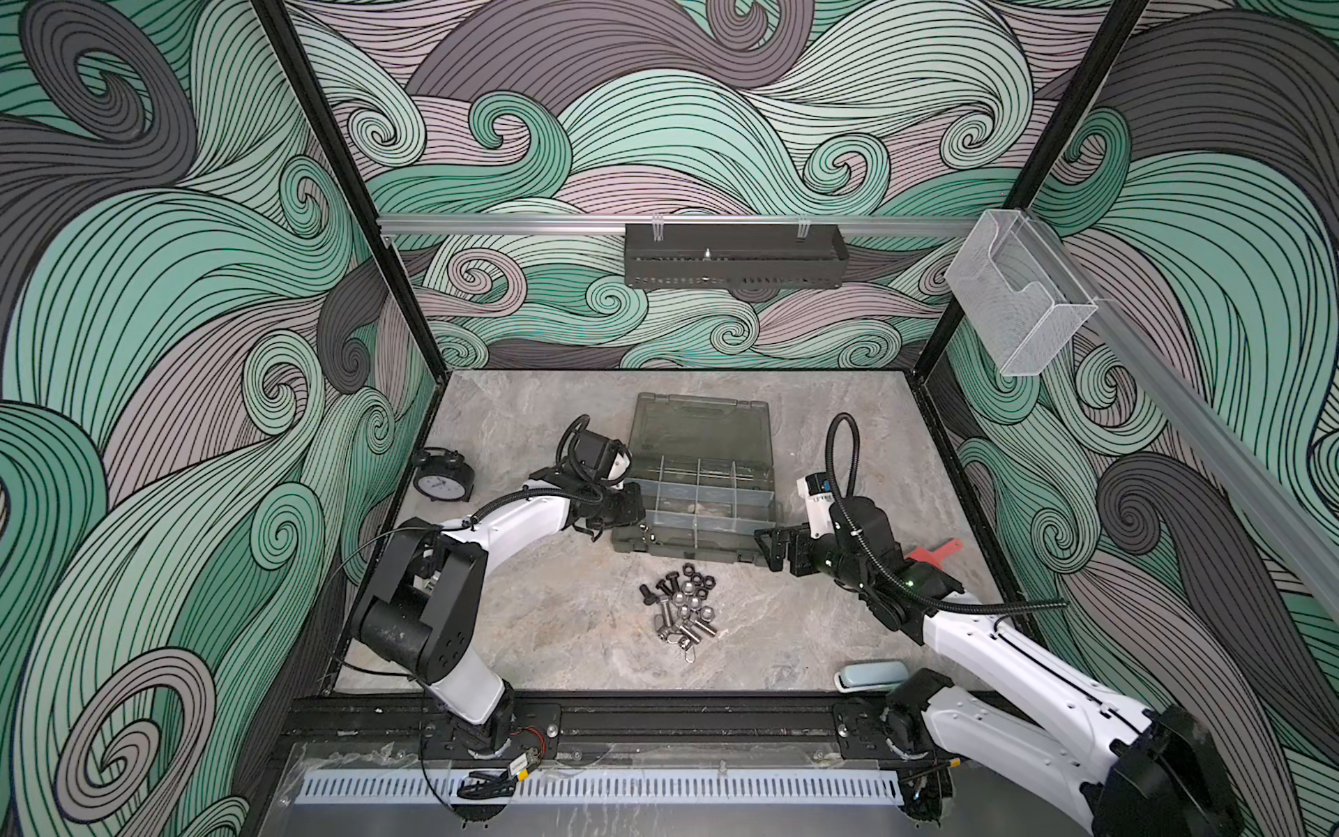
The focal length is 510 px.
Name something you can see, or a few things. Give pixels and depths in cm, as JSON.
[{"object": "pale blue rectangular case", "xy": [858, 676], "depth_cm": 76.3}, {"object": "white slotted cable duct", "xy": [737, 786], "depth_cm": 71.3}, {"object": "black base rail", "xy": [545, 729], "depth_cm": 74.7}, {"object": "black alarm clock", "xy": [443, 475], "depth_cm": 94.6}]
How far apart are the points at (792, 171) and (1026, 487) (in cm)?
72.4
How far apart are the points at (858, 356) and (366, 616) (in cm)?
114.1
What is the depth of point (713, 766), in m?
0.725
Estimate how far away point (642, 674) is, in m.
0.809
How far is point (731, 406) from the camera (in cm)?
117.2
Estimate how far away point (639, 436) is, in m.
1.091
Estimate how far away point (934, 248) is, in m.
1.027
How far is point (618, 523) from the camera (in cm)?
81.7
